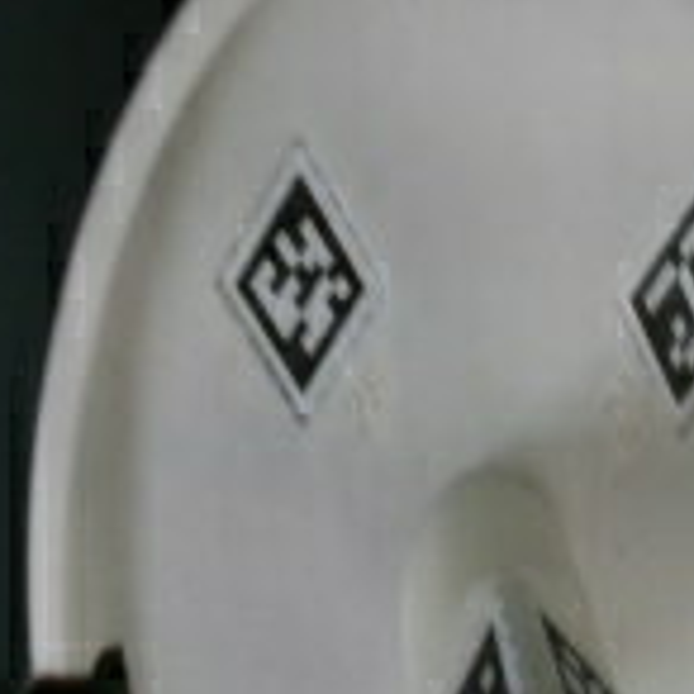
> I'm wondering how far point (306, 439) is from point (387, 230).
[A] 63 mm
[B] 33 mm
[C] 17 mm
[D] 9 mm
B
> Give me the range from the camera to point (73, 620).
[A] 84 mm
[B] 333 mm
[C] 167 mm
[D] 663 mm
C
> How far away does point (444, 387) sit from the point where this was shot?
[A] 171 mm
[B] 57 mm
[C] 99 mm
A
